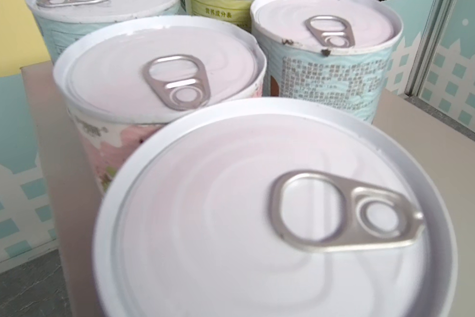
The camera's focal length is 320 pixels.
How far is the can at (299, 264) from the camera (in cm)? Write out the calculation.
Real size ≈ 6.9 cm
Edge pixels: (93, 264), (456, 264)
Size in the image = 456 - 93 = 363 px
Distance = focal length · real size / size in the image = 320 · 6.9 / 363 = 6.1 cm
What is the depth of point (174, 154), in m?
0.082
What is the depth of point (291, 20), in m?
0.157
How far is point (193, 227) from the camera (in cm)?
6.7
